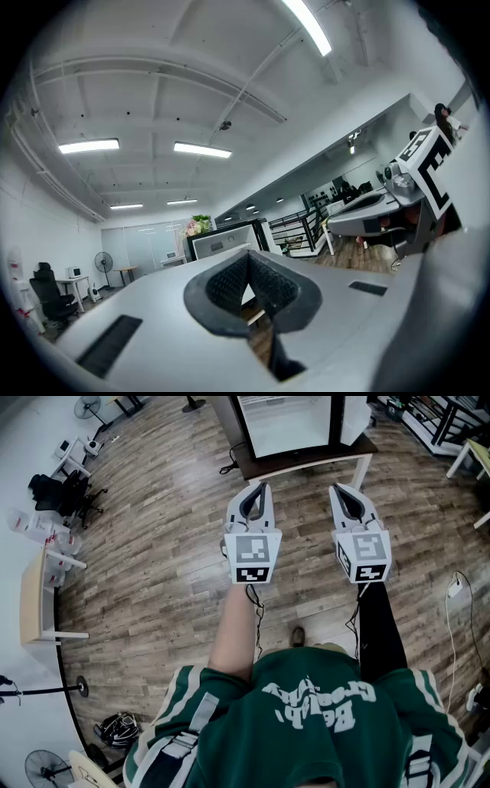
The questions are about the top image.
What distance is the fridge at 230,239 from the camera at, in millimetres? Looks like 813 millimetres.
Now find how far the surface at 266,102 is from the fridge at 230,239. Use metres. Just about 2.769 metres.
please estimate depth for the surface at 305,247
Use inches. Its depth is about 104.0 inches.
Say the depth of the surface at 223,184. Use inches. Roughly 206.3 inches.
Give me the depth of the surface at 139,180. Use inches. It's 133.4 inches away.
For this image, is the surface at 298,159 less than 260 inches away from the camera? Yes.
